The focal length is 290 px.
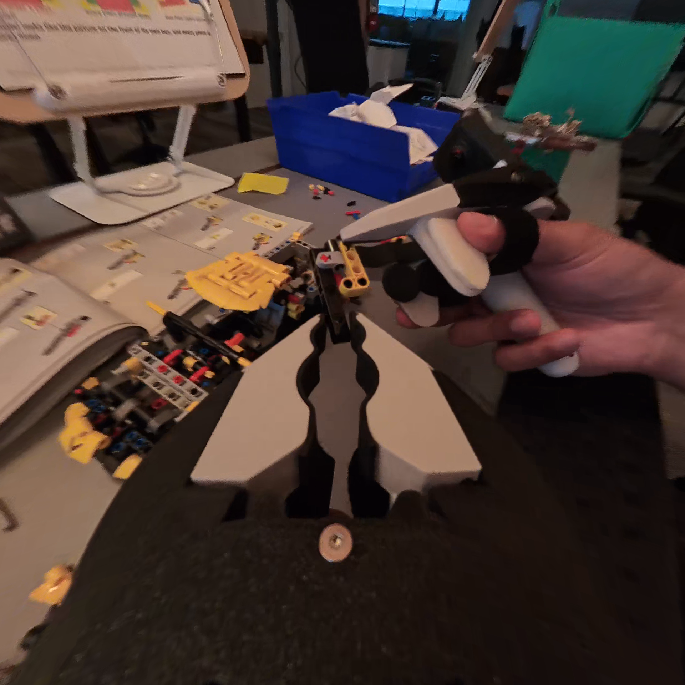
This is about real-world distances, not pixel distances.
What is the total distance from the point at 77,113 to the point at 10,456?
338 millimetres

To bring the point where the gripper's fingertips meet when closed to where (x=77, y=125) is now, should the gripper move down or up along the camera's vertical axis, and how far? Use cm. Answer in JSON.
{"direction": "up", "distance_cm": 23.3}

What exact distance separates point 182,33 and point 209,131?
315.4cm

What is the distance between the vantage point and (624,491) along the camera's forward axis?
0.169 meters

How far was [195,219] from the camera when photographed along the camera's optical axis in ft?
1.308

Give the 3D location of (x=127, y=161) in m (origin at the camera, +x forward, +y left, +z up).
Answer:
(2.064, 1.544, 1.298)

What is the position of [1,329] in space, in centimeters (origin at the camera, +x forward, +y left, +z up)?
(23.2, 27.5, 1.0)

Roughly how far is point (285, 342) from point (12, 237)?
42.5 centimetres

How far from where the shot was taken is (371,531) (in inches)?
2.01

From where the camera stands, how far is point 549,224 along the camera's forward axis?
6.00 inches

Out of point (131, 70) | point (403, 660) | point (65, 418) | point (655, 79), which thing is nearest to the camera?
point (403, 660)

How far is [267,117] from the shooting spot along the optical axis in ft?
11.012

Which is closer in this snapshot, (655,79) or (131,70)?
(131,70)

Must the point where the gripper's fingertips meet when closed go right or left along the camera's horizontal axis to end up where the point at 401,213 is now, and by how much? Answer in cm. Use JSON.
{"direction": "right", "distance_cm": 2.9}

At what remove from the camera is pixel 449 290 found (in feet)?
0.640

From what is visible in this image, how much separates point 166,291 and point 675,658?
40.1 centimetres

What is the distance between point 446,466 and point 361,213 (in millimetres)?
449

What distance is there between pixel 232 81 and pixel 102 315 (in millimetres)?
395

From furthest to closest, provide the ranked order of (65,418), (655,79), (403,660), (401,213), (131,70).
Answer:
1. (655,79)
2. (131,70)
3. (65,418)
4. (401,213)
5. (403,660)

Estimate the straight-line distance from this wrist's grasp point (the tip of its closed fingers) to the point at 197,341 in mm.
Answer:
121

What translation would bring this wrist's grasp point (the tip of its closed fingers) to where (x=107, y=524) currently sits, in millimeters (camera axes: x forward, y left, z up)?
(-97, 45, -50)

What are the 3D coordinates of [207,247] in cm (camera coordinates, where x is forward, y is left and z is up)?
(35.4, 16.7, 11.8)

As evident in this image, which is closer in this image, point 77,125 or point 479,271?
point 479,271

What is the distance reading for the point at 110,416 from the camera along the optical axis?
0.582 feet

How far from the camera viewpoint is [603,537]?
0.152m

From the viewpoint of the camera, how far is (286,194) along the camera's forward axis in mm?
484

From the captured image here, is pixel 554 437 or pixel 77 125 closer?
pixel 554 437
